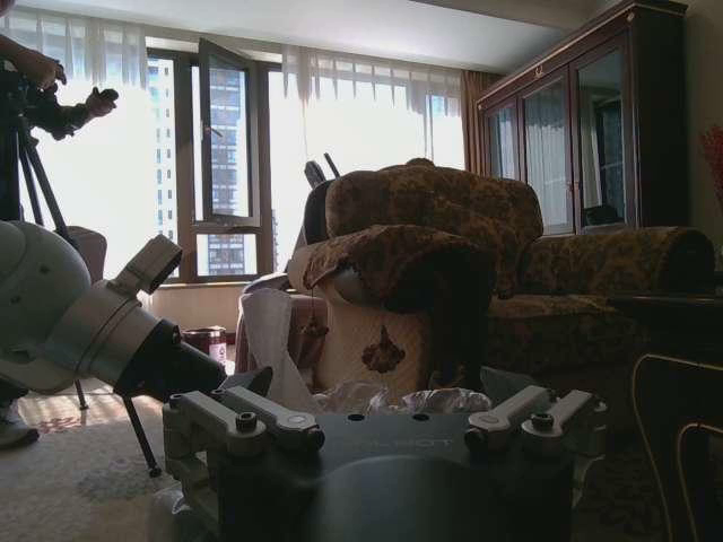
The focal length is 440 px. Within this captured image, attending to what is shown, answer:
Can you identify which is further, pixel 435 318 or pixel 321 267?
pixel 321 267

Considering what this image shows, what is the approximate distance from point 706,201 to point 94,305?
311.5 cm

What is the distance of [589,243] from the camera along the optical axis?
157.2 centimetres

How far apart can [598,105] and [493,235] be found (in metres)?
1.695

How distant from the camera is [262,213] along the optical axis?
3.532 m

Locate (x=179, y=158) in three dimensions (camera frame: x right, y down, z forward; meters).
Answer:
(-1.350, -0.882, 3.364)

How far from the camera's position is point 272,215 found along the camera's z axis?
139.95 inches

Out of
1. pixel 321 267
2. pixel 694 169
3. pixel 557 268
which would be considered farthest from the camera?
pixel 694 169

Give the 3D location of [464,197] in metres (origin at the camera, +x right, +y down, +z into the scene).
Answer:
(0.441, -0.311, 1.784)

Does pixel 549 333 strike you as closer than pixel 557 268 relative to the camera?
Yes

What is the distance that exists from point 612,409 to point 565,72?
245.2 cm

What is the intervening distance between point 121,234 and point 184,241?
433mm

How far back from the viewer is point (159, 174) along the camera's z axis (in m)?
3.298

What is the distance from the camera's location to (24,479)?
47.41 inches

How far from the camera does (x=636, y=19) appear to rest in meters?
2.435

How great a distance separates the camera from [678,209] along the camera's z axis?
2535 millimetres

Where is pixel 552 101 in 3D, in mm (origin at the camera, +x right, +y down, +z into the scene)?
(1375, -1207, 3057)

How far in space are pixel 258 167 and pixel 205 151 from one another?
16.28 inches

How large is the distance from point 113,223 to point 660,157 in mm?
3556

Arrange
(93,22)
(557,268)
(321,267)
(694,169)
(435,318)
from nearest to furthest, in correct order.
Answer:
(435,318) → (321,267) → (557,268) → (694,169) → (93,22)

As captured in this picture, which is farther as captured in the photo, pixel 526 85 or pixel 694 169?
pixel 526 85

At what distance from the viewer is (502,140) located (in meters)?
3.629

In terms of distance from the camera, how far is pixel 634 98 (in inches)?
96.60
